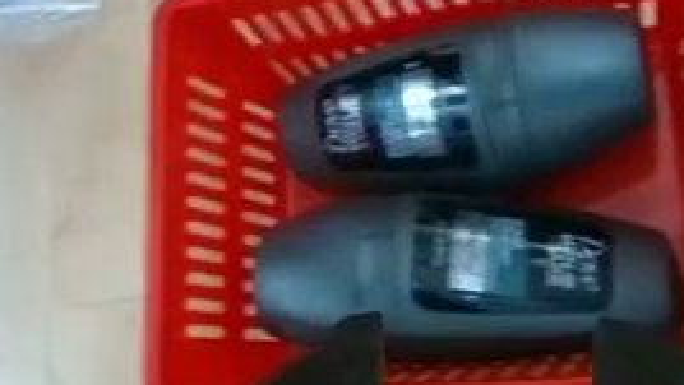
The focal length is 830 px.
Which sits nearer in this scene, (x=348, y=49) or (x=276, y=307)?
(x=276, y=307)

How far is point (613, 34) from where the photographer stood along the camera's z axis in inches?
7.86

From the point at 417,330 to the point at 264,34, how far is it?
0.098 m

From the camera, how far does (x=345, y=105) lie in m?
0.236

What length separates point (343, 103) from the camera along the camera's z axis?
0.777 feet

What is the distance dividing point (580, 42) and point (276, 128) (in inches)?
4.20

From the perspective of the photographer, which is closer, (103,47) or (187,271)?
(187,271)

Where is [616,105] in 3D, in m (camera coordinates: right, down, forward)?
(0.068, -0.022, 0.201)

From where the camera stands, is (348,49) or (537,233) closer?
(537,233)

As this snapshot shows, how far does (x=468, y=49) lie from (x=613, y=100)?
0.128ft

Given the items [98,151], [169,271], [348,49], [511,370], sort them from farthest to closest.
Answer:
[98,151] > [348,49] > [169,271] > [511,370]

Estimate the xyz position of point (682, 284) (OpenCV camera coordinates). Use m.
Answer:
(0.088, 0.024, 0.207)

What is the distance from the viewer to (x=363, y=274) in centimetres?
21.0

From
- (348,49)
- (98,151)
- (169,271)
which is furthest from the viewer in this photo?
(98,151)

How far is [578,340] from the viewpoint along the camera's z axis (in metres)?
0.202

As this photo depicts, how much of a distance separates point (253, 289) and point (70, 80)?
136mm

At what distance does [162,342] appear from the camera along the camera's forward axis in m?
0.214

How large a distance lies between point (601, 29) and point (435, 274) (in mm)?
73

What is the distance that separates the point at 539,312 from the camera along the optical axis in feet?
0.660

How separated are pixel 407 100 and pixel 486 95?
0.023m

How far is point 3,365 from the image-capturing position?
0.300 metres

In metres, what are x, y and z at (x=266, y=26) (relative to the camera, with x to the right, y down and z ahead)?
(-0.021, -0.048, 0.241)

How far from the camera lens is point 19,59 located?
0.326m
